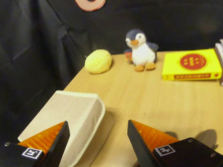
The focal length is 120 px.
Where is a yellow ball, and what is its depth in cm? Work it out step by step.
Position in the image: (98, 62)
Endpoints: (85, 61), (112, 61)
Apparent size = 112 - 85 = 27 px
Actual size ~ 16.8 cm
Depth = focal length * actual size / apparent size = 120 * 16.8 / 27 = 74.7 cm
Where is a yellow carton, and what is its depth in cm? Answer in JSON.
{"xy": [191, 64], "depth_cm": 38.9}
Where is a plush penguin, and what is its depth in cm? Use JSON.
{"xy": [140, 50], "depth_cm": 58.2}
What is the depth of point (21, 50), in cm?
83.2
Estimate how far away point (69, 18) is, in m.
1.042
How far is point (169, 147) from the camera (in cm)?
6.7
